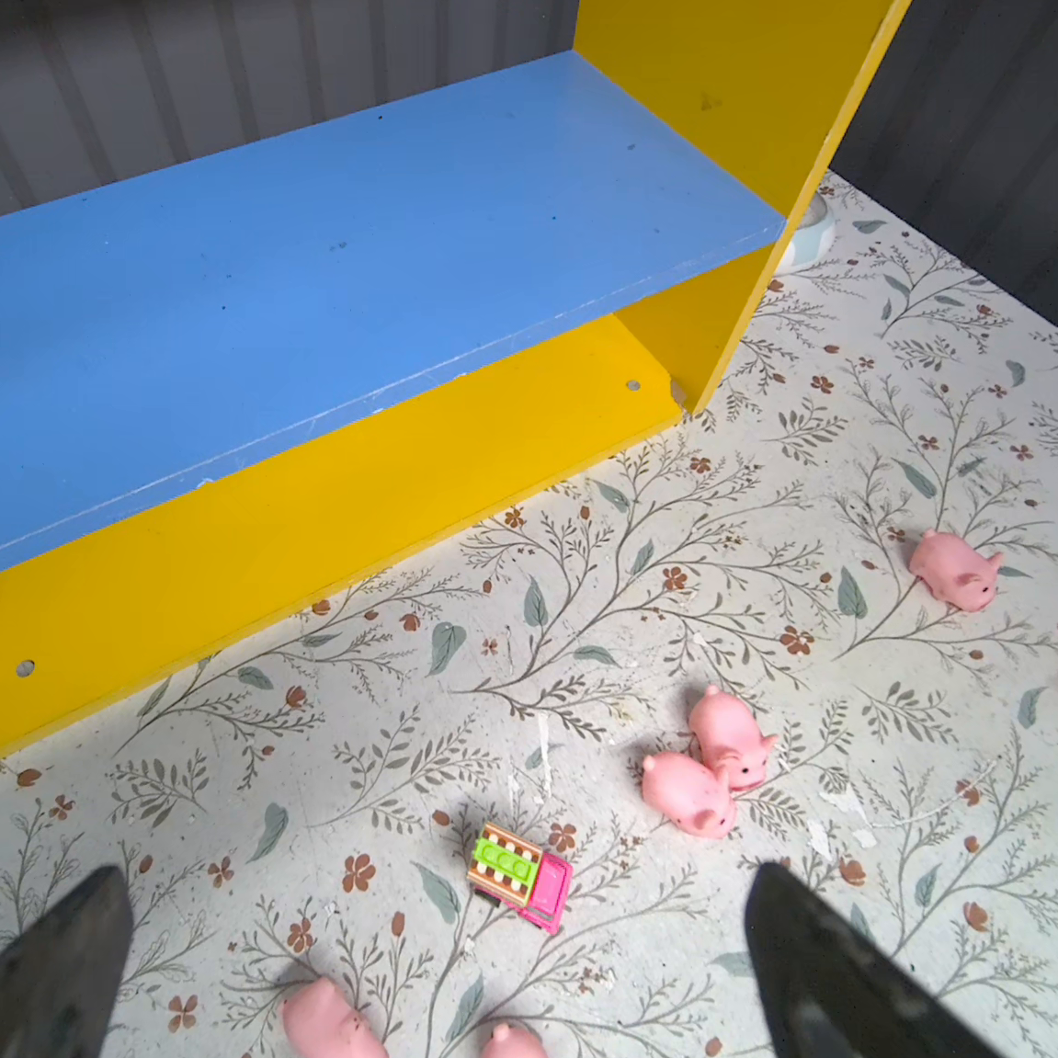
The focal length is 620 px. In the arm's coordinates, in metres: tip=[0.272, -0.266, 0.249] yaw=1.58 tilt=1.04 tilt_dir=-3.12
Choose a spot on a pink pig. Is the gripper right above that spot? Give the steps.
Pink pig: pixel (328, 1030)
Spot straight below the gripper: (438, 952)
Offset right in the image ≈ -0.044 m
Offset up in the image ≈ -0.027 m
Image right, in the arm's axes = (cos(yaw), sin(yaw)) = (cos(1.58), sin(1.58)) = (-0.009, 1.000)
Image up, in the arm's axes = (-sin(yaw), cos(yaw)) = (-1.000, -0.009)
Move = offset right × image right + offset up × image up = -0.044 × (-0.009, 1.000) + (-0.027) × (-1.000, -0.009) = (0.027, -0.044) m
New position = tip + move = (0.272, -0.266) + (0.027, -0.044) = (0.299, -0.310) m
Distance to move = √(0.027² + (-0.044)²) = 0.052 m
Lined up (within 0.02 m)? 0.052 ≥ 0.02, so no
